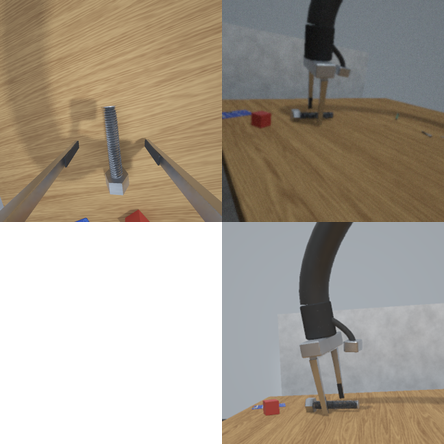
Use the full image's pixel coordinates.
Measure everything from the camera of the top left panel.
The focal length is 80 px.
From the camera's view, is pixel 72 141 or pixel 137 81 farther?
pixel 72 141

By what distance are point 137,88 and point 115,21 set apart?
4.18 inches

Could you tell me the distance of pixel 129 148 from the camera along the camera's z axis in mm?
137

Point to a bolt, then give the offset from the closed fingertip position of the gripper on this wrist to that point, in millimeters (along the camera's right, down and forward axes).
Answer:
(116, 173), offset (6, 40, -8)

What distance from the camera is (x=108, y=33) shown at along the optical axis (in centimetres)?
12.7

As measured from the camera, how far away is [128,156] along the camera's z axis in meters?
0.138

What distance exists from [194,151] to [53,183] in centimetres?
25.7

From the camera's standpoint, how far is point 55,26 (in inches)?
5.49

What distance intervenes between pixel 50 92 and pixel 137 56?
0.521 ft

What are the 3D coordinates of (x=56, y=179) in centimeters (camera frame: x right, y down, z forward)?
(-10.9, 13.7, 16.5)

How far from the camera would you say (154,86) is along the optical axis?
0.404 ft

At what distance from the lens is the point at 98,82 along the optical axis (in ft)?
0.446

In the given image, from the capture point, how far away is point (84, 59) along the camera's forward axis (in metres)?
0.136

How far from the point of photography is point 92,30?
13.1 cm

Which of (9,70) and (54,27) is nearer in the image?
(54,27)

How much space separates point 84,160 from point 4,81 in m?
0.223

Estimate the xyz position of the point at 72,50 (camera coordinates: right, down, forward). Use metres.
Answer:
(-0.064, -0.101, 0.138)

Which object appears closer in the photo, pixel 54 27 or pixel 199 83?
pixel 199 83
